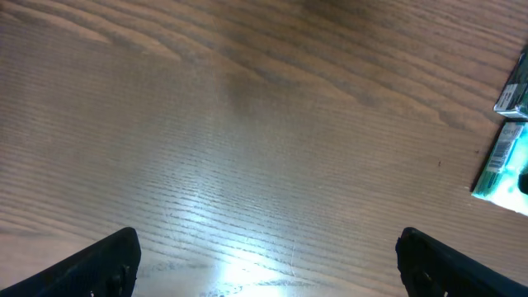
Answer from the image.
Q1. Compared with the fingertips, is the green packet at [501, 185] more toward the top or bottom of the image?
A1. Top.

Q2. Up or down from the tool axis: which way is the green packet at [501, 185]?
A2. down

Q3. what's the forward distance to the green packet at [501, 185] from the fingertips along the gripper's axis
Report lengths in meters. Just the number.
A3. 0.126

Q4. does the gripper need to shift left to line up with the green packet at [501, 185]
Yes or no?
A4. No.

